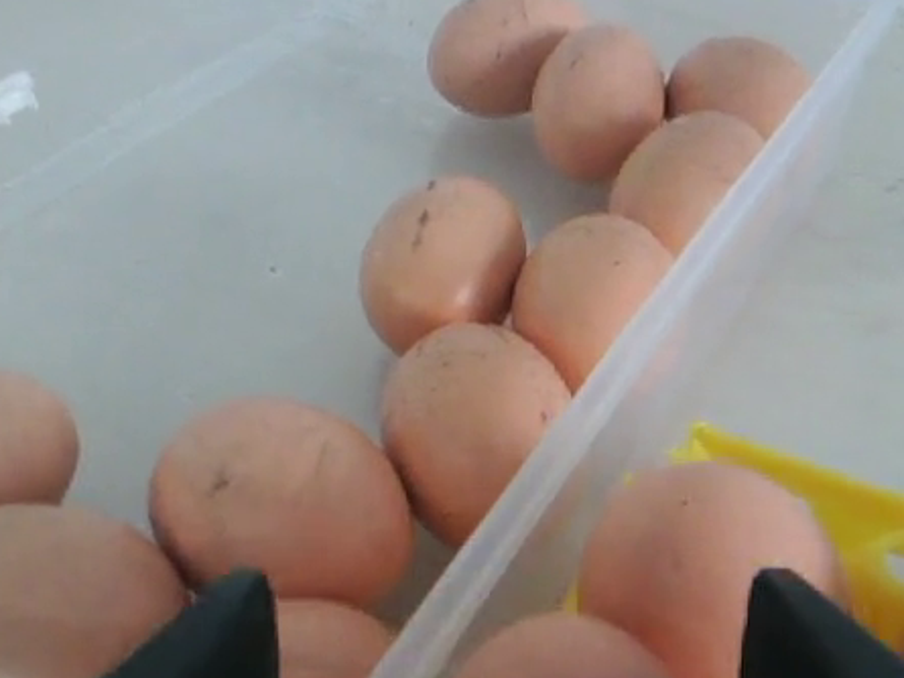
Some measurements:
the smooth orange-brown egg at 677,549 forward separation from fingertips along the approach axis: 1 in.
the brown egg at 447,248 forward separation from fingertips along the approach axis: 5 in.
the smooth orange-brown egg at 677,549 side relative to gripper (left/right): Right.
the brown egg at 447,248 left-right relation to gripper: Left.
